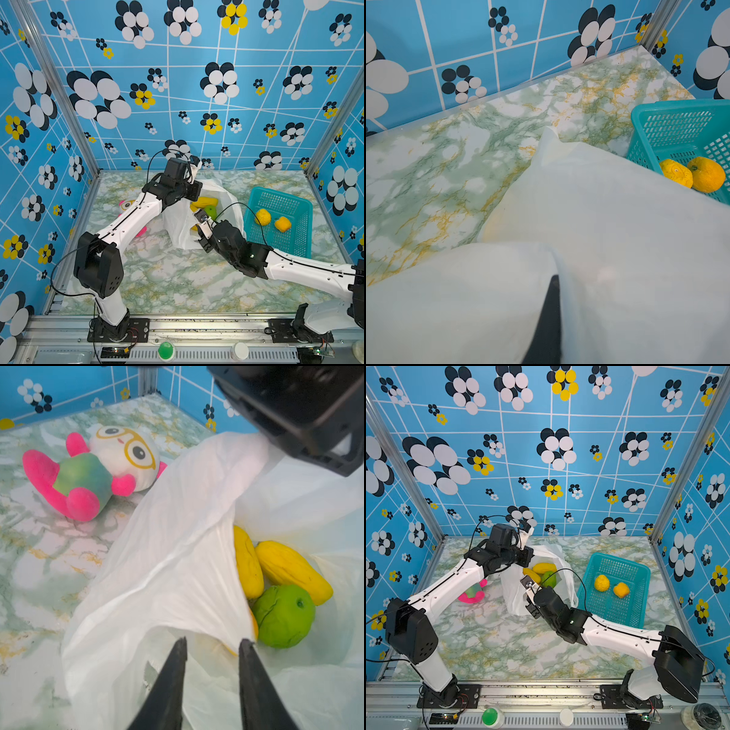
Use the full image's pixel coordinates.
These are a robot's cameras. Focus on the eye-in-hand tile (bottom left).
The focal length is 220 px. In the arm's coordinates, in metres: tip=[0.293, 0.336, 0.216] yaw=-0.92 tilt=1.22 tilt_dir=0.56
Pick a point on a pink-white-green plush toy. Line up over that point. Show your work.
Pink-white-green plush toy: at (98, 472)
Going straight down, the gripper lands at: (163, 704)
Offset right in the picture ≈ -0.136 m
Offset up in the picture ≈ 0.248 m
Picture right, in the arm's axes = (cos(yaw), sin(yaw)) = (cos(-0.92), sin(-0.92)) = (0.606, -0.796)
Picture up, in the arm's axes = (-sin(yaw), cos(yaw)) = (0.796, 0.606)
Move = offset right × picture right + offset up × picture up = -0.136 × (0.606, -0.796) + 0.248 × (0.796, 0.606) = (0.115, 0.259) m
Target = tip + move = (0.293, 0.336) + (0.115, 0.259) = (0.408, 0.595) m
Distance to move = √(0.115² + 0.259²) = 0.283 m
Lined up before the move (within 0.02 m)? 0.283 ≥ 0.02, so no
